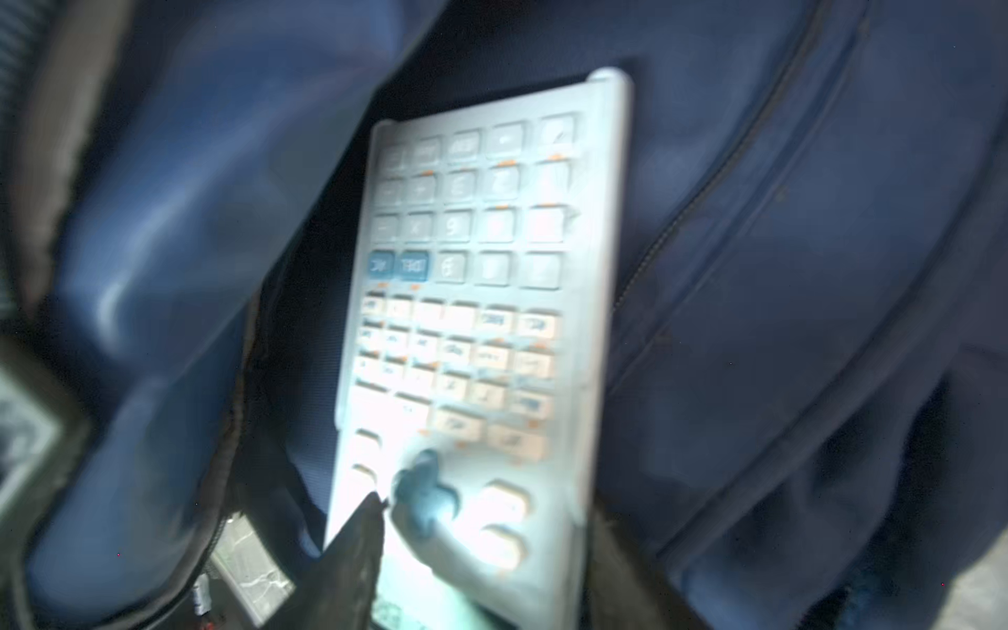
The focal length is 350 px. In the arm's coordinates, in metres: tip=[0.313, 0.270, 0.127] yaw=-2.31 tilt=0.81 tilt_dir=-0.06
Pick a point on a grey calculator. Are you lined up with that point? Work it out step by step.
Grey calculator: pixel (470, 395)
Where the gripper would land if lowered vertically: (476, 509)
Gap right in the picture ≈ 0.001 m
Gap up in the picture ≈ 0.029 m
Picture right, in the arm's axes = (cos(yaw), sin(yaw)) = (cos(-2.31), sin(-2.31)) = (-0.674, -0.739)
Picture up, in the arm's axes = (-sin(yaw), cos(yaw)) = (0.739, -0.674)
Move = gap right × picture right + gap up × picture up = 0.001 × (-0.674, -0.739) + 0.029 × (0.739, -0.674) = (0.021, -0.020) m
New position = tip + move = (0.313, 0.270) + (0.021, -0.020) = (0.334, 0.250) m
Length of the move = √(0.021² + (-0.020)²) = 0.029 m
Lined up (within 0.02 m)? 0.029 ≥ 0.02, so no
